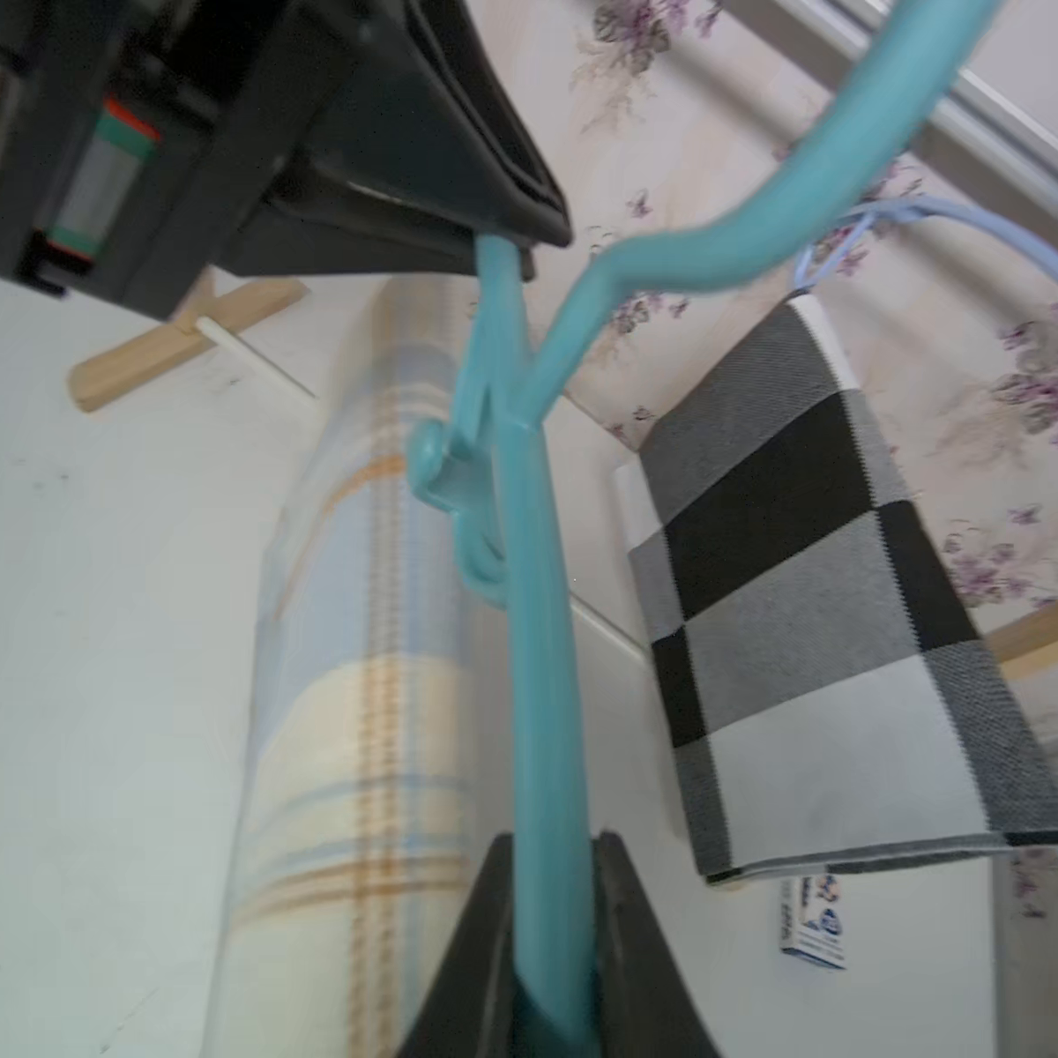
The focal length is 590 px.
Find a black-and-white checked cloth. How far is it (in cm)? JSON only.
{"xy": [854, 743], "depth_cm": 30.8}
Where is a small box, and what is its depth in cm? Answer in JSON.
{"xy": [814, 931], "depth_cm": 45.1}
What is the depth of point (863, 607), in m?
0.314
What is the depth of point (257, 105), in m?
0.078
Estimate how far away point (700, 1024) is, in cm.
6.3
